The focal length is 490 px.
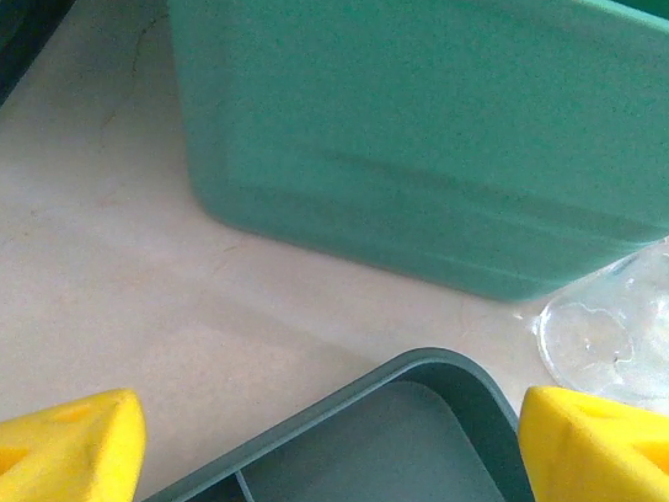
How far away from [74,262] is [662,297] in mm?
233

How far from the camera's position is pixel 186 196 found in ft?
0.587

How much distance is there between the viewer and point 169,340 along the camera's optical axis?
0.157m

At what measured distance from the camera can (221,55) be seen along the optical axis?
0.099m

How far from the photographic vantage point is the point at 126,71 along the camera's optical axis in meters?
0.195

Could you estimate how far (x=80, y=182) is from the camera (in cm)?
17.2

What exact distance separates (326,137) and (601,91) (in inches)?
2.29

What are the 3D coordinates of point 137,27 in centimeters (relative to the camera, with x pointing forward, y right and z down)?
(20.6, -8.7, -9.8)

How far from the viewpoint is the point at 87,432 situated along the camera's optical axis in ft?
0.247

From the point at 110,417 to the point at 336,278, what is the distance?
10.7cm

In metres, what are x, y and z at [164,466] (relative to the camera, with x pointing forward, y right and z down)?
(0.143, -0.050, 0.064)

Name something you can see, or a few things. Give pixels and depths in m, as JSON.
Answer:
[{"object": "dark-green divided tray", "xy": [397, 457], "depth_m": 0.157}, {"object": "case wall", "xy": [447, 124], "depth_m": 0.105}]

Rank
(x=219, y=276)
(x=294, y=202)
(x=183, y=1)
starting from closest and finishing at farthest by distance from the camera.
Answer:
(x=183, y=1) < (x=294, y=202) < (x=219, y=276)

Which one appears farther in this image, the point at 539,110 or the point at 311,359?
the point at 311,359

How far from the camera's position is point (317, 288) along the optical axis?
17.7cm

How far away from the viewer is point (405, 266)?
0.178 m

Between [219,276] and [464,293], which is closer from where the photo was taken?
[219,276]

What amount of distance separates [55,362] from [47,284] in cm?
2.6
